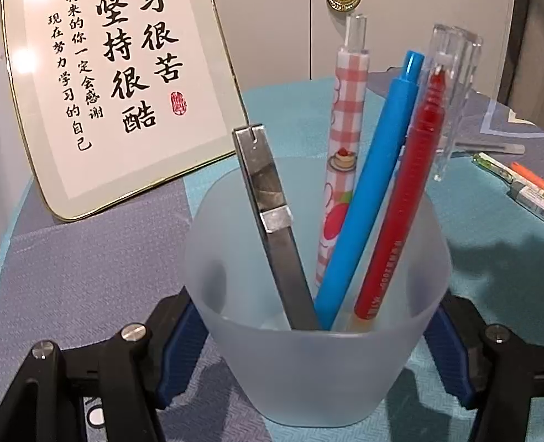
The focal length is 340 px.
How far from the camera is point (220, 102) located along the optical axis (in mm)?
283

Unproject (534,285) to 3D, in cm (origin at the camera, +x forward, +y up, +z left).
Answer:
(16.4, -4.7, -16.1)

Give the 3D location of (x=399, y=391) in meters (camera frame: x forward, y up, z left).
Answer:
(0.137, -0.082, -0.056)

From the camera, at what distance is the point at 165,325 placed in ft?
0.292

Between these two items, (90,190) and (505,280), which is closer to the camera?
(505,280)

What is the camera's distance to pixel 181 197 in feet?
0.853

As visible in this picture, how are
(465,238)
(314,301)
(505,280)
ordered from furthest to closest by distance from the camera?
(465,238) → (505,280) → (314,301)

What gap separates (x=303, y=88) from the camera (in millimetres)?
413

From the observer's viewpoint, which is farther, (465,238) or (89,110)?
(89,110)

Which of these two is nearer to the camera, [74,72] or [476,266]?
[476,266]

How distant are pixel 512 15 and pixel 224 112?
0.806 m

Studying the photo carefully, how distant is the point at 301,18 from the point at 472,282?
1.747ft

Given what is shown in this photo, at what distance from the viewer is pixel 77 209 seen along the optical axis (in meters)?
0.241

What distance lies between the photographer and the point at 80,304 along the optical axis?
0.608 feet

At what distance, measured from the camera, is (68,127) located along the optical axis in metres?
0.226

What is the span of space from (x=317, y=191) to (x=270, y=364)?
0.072 meters

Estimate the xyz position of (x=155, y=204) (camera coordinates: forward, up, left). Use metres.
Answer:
(0.255, 0.011, 0.092)

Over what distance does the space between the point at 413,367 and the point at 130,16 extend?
0.316 metres

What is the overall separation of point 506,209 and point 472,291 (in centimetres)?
9.6

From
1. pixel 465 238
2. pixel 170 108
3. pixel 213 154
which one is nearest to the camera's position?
pixel 465 238

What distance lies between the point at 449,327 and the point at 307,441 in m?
0.086

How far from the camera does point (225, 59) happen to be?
276mm

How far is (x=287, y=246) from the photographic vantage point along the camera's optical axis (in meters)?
0.113
